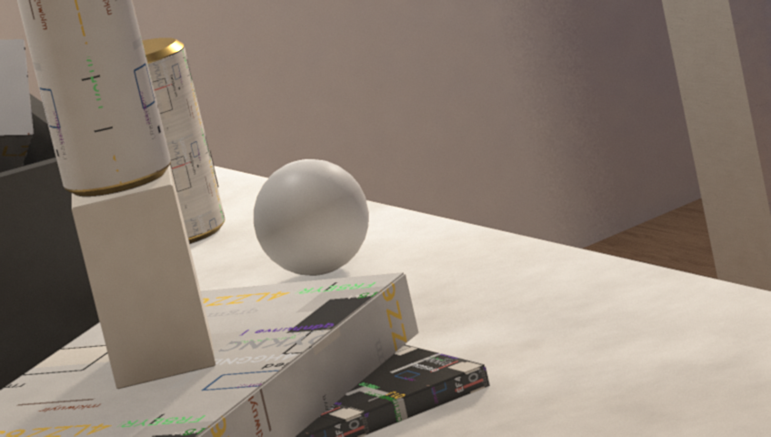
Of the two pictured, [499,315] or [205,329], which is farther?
[499,315]

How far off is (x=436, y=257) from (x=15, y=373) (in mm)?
257

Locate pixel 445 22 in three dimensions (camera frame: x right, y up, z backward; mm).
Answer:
(98, 319, -5249)

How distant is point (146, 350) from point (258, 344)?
0.059 meters

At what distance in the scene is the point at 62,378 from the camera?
159.4 centimetres

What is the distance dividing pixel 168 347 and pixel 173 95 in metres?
0.456

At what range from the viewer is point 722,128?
3978mm

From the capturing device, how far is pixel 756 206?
12.999 ft

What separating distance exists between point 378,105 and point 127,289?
3647mm

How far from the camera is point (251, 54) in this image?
502.8 cm

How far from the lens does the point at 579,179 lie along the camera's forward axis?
5.437 metres

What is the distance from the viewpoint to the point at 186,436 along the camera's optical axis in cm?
145.1

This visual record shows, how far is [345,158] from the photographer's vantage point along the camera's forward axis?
5.147m

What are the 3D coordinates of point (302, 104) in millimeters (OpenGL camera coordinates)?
(-131, 180, -5091)

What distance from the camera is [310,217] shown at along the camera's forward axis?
1821mm

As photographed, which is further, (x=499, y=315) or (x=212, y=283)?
(x=212, y=283)

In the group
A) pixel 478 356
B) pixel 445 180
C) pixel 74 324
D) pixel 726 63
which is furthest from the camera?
pixel 445 180
